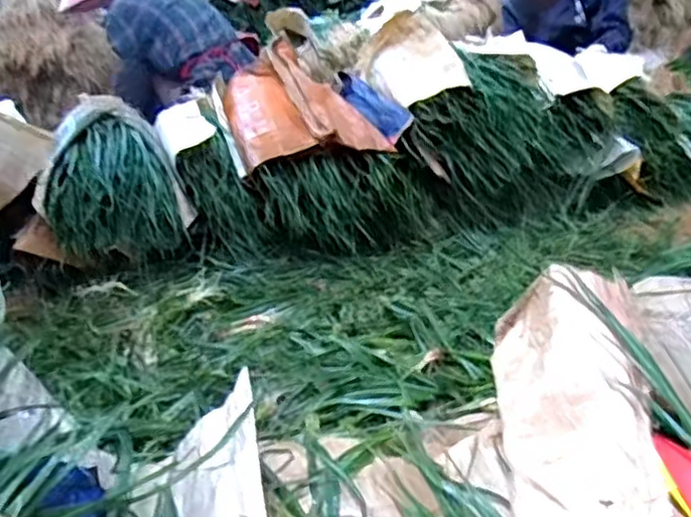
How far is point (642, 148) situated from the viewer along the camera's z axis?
6.827 feet

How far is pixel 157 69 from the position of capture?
7.862 feet

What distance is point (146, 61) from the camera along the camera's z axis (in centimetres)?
239.7

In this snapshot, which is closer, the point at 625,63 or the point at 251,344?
the point at 251,344

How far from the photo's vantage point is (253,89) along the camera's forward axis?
1939 mm

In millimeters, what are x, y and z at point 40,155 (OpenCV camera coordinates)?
(-754, -255, 1713)

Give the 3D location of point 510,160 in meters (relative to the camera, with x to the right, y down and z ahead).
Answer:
(0.442, -0.264, 1.861)

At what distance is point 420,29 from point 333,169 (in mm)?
610

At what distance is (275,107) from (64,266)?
659mm

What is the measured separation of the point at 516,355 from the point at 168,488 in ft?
1.53

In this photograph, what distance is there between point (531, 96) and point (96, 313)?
1241mm

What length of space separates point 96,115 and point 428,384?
1.21 meters

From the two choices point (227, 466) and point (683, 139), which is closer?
point (227, 466)

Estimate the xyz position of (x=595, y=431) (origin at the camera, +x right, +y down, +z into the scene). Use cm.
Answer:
(26.8, 18.5, 74.2)

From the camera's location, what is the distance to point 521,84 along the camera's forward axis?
1.85m

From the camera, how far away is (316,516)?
71.0cm

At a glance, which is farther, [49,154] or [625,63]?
[625,63]

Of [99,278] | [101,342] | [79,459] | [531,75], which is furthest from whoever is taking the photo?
[531,75]

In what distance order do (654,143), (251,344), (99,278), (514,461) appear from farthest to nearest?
(654,143) > (99,278) > (251,344) > (514,461)

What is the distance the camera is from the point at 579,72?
202.4 cm

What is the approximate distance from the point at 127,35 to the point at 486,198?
1396 mm

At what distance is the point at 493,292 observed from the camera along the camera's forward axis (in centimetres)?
162.6

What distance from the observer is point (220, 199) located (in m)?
1.70
